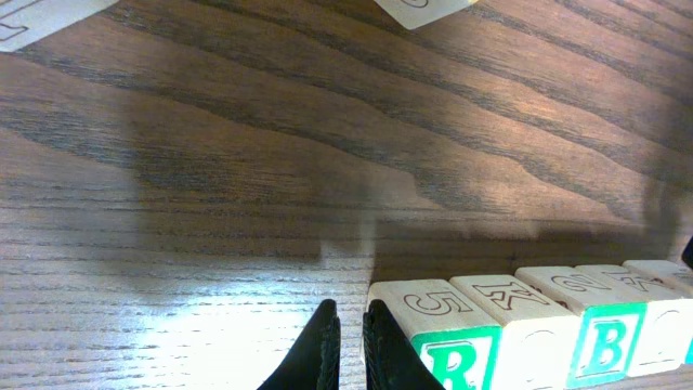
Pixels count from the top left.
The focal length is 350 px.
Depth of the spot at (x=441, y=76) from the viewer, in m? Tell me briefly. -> From where the picture was taken, the spot at (x=441, y=76) is about 0.109 m away.
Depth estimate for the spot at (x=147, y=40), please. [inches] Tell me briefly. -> The z-distance from the camera to the spot at (x=147, y=40) is 3.3 in.
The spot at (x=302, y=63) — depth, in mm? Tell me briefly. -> The z-distance from the camera to the spot at (x=302, y=63) is 96 mm.
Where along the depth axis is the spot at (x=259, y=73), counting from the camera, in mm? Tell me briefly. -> The spot at (x=259, y=73) has a depth from the camera of 93 mm.
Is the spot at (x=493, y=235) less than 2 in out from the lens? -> No
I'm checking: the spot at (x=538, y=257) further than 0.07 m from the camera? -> Yes
